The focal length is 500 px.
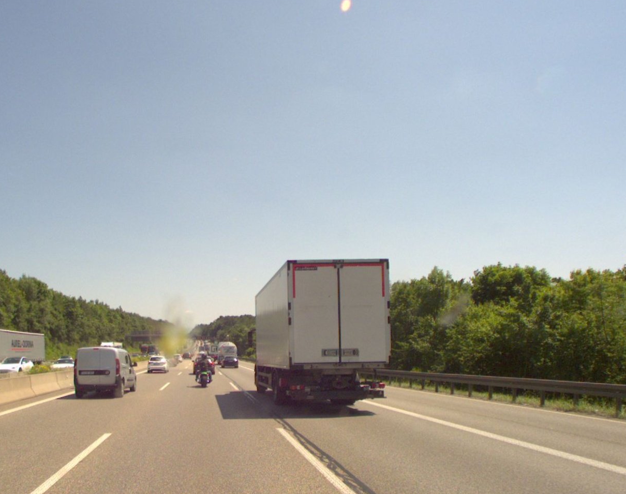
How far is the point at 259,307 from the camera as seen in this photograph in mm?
18660

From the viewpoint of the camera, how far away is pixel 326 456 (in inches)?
284

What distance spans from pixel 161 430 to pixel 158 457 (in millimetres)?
2645

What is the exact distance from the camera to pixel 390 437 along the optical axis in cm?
905

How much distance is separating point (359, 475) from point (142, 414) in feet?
25.6

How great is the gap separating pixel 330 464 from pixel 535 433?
16.3 ft

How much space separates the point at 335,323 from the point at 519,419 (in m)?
4.53

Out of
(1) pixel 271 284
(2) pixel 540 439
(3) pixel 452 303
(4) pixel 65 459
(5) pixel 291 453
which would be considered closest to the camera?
(4) pixel 65 459

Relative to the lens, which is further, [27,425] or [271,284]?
[271,284]

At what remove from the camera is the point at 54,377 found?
19.5 meters

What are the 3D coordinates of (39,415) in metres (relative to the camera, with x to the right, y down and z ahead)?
(-7.03, 4.15, 11.32)

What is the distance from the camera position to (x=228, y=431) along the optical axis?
9300 mm

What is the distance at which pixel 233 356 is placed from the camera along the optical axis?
56.5 metres

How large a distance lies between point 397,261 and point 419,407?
432cm

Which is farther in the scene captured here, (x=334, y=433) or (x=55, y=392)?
(x=55, y=392)

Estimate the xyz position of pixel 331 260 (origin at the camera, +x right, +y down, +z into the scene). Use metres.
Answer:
(0.34, 0.37, 12.91)

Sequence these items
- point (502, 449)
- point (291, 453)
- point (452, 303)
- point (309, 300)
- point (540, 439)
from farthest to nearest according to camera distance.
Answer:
point (452, 303), point (309, 300), point (540, 439), point (502, 449), point (291, 453)

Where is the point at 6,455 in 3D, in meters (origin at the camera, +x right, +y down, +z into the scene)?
(-4.64, 3.05, 6.46)

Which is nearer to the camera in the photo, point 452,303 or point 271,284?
point 271,284

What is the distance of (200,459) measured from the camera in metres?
6.62

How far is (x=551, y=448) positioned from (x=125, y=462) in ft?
21.5

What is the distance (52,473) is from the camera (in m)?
5.52

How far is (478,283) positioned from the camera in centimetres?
4584
